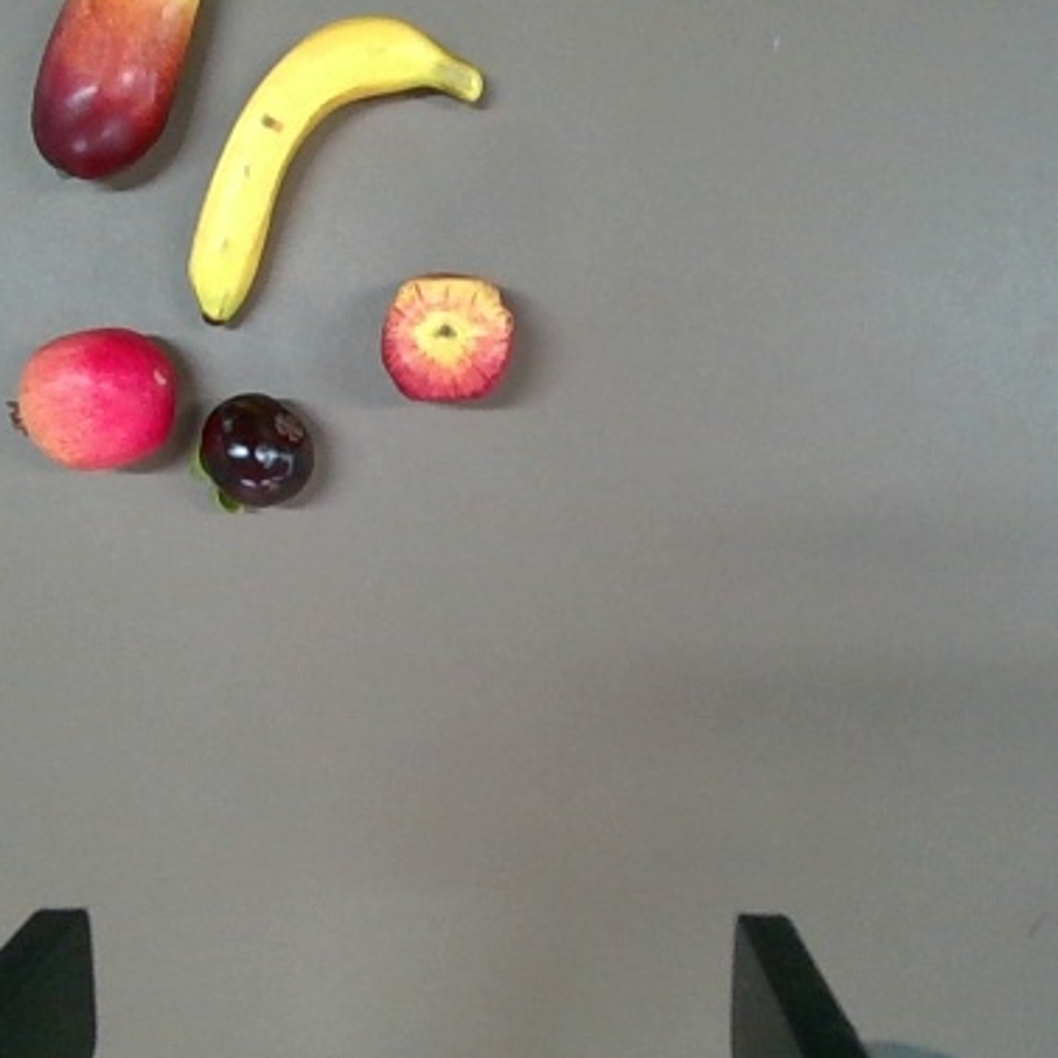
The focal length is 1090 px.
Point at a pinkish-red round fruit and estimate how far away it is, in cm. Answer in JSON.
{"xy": [94, 405], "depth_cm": 54.5}
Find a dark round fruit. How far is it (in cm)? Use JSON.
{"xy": [256, 450], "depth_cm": 56.3}
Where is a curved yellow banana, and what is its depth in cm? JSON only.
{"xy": [355, 57], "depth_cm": 54.8}
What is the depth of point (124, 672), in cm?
63.5
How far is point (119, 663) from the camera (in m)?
0.634
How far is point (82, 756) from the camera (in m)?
0.643
